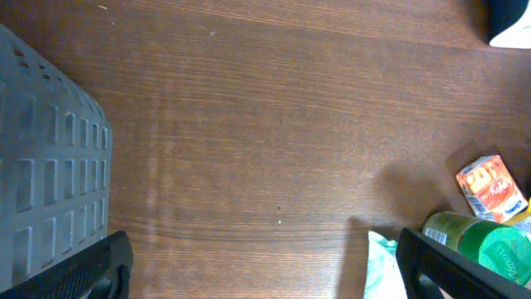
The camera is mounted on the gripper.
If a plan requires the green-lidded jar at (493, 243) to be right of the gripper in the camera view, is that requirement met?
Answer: Yes
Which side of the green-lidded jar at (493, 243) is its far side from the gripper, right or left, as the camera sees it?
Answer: Right
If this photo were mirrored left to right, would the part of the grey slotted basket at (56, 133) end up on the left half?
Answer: No
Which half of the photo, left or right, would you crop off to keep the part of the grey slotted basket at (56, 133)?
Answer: Right
